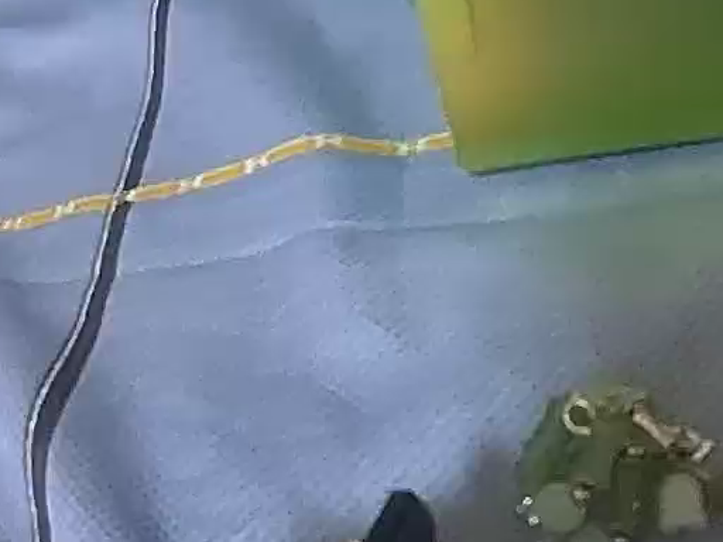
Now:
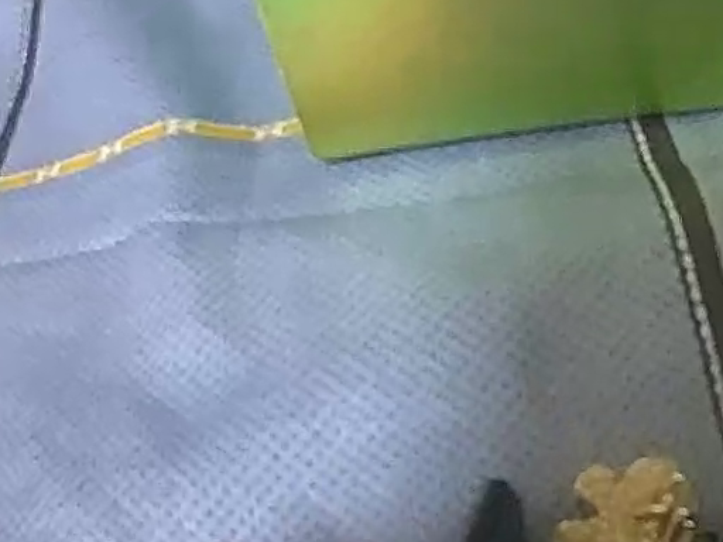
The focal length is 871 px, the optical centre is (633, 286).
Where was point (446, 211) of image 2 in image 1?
[594, 220]
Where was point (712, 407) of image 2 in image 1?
out of view
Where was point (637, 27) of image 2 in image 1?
out of view
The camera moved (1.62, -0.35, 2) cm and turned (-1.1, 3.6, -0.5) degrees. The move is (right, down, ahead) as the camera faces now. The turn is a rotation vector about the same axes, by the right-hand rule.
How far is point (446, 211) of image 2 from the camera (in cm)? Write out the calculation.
Match in image 1: (594, 220)
Lens distortion: small
Corrected for the turn = (594, 220) rotated by (1.1, -3.6, 0.5) degrees = (539, 202)
Shift in x = 539 − 446 = 93 px
Pixels from centre = 539 − 633 = -94 px
Depth = (focal length × move right − pixels from centre × move ahead) ÷ shift = (871 × 1.62 − (-94) × 2) ÷ 93 = (1411.02 − (-188)) ÷ 93 = 1599.02 ÷ 93 = 17.2 cm
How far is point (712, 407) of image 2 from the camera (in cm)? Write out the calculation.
Match in image 1: out of view, so can't triangulate
Depth by eye ≈ 14.3 cm
